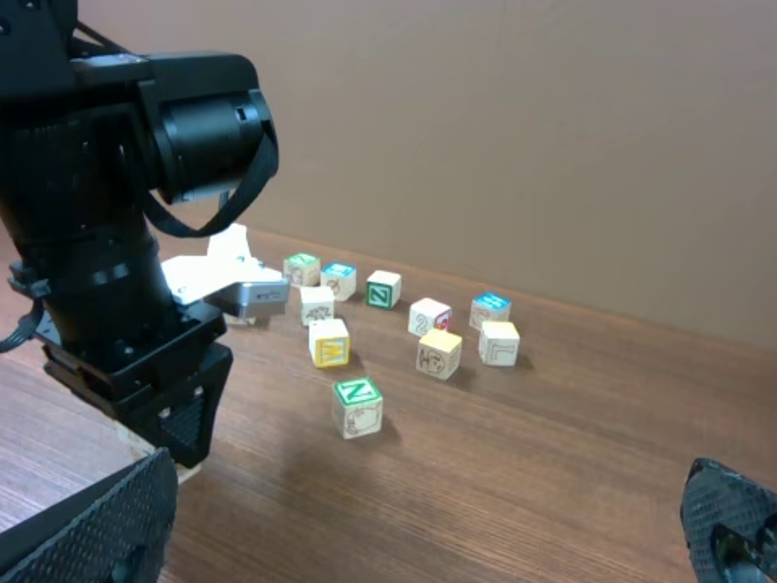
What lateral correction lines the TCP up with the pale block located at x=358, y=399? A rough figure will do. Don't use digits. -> Left: five centimetres.
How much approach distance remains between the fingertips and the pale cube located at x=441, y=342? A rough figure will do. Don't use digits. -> Thirty-three centimetres.
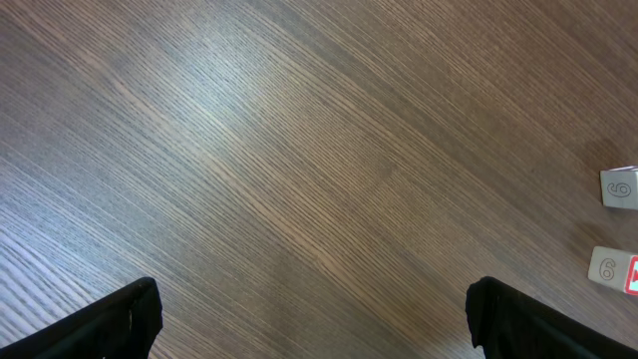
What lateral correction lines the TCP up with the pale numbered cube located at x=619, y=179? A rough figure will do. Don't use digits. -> Right: twenty-four centimetres.
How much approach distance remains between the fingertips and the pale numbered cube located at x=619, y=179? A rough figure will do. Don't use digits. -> Sixteen centimetres.
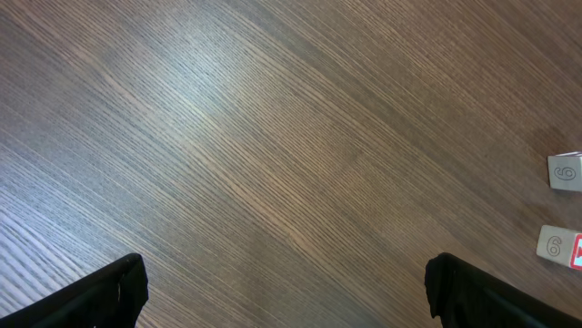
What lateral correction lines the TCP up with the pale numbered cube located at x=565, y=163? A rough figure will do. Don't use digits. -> Right: twenty-four centimetres.
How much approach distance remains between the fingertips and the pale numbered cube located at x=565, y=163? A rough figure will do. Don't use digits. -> Sixteen centimetres.
